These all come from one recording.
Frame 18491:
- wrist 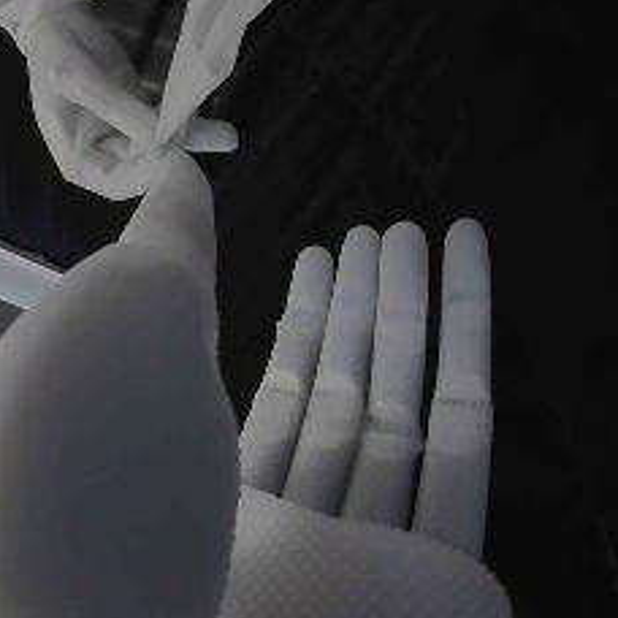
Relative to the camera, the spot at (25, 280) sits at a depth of 127 centimeters.
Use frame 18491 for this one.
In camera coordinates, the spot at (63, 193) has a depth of 120 centimeters.
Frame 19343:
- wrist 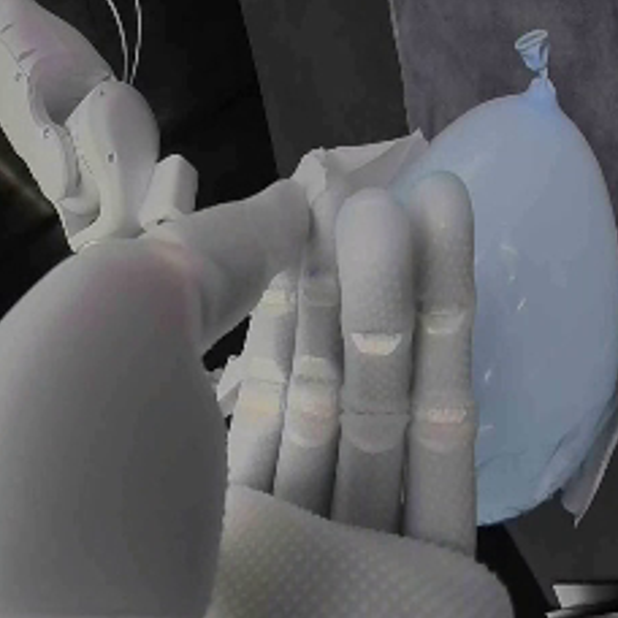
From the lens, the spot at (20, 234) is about 97 centimeters away.
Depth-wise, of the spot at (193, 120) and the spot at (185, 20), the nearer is the spot at (185, 20).
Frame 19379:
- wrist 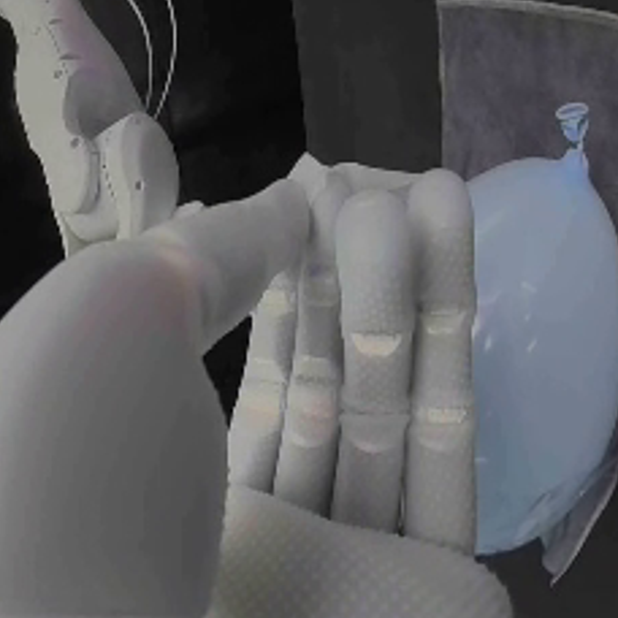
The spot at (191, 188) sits 120 centimeters from the camera.
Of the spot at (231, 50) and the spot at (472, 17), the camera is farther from the spot at (231, 50).
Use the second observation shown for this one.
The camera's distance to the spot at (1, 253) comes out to 97 centimeters.
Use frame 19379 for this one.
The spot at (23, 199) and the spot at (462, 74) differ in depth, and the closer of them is the spot at (462, 74).
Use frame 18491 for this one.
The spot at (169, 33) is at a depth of 99 centimeters.
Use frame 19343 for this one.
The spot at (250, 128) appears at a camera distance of 117 centimeters.
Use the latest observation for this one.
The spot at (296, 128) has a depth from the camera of 119 centimeters.
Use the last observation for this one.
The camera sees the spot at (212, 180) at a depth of 121 centimeters.
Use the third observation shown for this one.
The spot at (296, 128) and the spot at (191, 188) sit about 40 centimeters from each other.
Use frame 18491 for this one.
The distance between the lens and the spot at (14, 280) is 122 centimeters.
